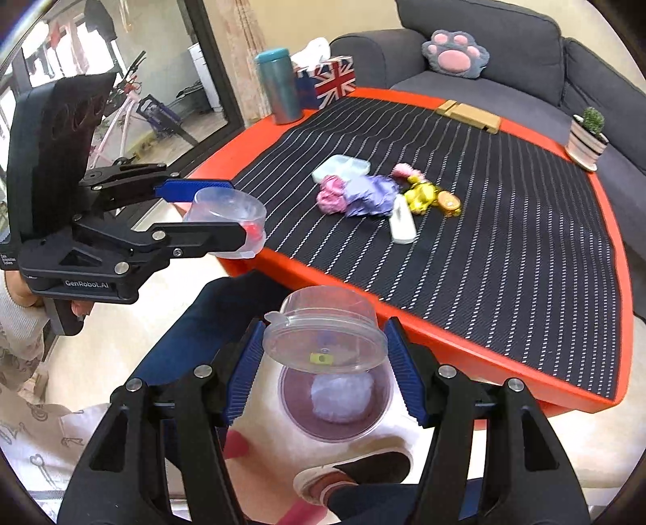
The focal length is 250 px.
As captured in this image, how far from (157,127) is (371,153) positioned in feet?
5.644

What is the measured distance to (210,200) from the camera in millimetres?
143

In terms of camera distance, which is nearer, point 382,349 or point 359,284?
point 382,349

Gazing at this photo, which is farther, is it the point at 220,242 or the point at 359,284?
the point at 359,284

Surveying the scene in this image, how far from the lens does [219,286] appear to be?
0.364 metres

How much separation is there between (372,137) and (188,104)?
9.437ft

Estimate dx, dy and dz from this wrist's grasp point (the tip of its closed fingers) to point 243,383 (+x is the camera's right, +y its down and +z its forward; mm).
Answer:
(-30, 8, -48)

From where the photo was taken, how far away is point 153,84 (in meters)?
1.708

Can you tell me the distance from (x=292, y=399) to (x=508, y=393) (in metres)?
0.478

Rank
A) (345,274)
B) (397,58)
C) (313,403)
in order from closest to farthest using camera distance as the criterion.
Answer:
(345,274) → (313,403) → (397,58)

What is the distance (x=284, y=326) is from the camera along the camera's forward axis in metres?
0.098

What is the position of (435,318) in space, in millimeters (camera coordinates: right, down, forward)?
(91, 46, 183)

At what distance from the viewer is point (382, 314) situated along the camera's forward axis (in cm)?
19.4

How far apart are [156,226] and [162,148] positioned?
2.477m

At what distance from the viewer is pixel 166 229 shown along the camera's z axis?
0.108m

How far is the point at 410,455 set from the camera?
441mm

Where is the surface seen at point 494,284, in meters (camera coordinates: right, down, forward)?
(0.157, 0.021, 0.188)

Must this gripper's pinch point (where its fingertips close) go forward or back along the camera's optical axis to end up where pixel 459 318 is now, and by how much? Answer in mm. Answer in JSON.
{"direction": "forward", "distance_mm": 50}

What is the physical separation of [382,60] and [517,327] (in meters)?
0.784

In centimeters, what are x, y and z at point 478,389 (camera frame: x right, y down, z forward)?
(5.4, 4.4, 6.5)

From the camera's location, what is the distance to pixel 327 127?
0.399 metres

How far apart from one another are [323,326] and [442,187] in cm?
25.1

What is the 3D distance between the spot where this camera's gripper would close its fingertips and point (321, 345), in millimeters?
25

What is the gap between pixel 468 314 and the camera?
18.0 centimetres

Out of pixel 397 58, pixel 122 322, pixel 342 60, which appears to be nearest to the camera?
pixel 342 60

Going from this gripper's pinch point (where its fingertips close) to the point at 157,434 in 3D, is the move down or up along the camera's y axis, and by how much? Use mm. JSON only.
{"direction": "down", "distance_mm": 19}

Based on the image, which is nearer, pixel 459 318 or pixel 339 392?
pixel 459 318
